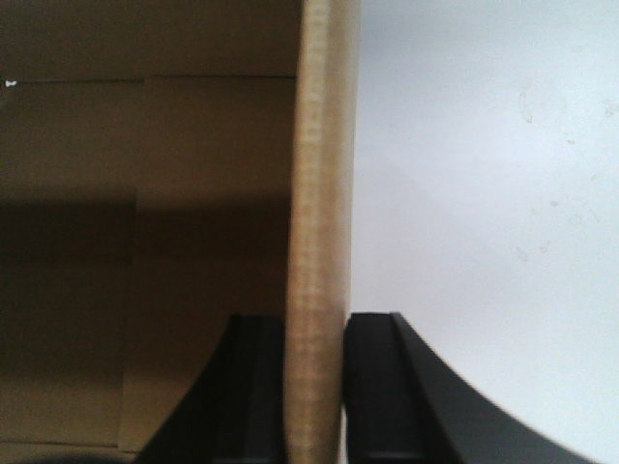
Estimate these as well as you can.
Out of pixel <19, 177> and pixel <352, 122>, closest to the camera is pixel <352, 122>.
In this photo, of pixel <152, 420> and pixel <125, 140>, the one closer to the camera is pixel <152, 420>.
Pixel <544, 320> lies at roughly 0.323 m from the camera.
